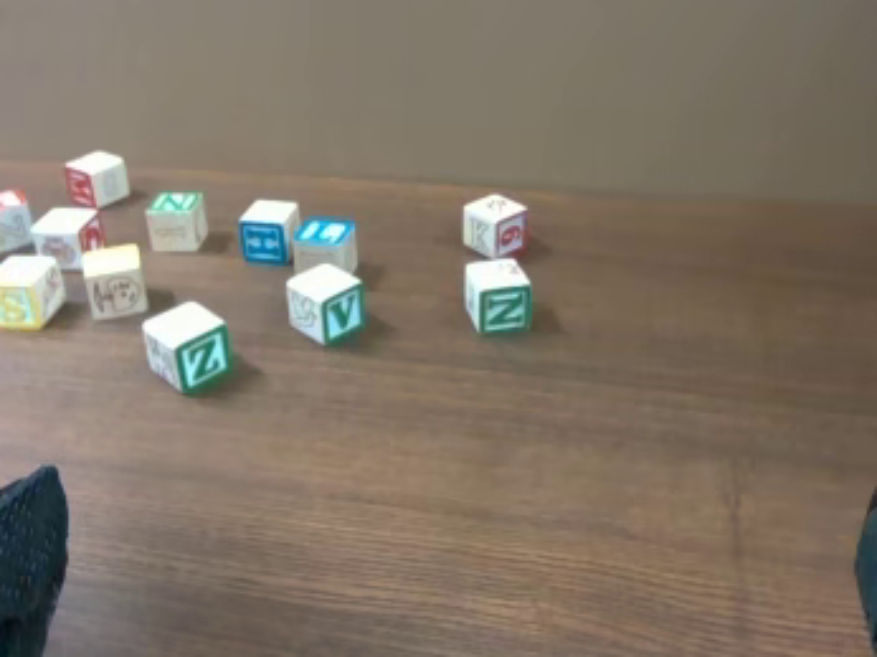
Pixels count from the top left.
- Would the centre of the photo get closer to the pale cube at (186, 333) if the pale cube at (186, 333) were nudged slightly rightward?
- Yes
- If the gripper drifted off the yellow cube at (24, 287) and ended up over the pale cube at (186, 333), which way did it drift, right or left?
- Right
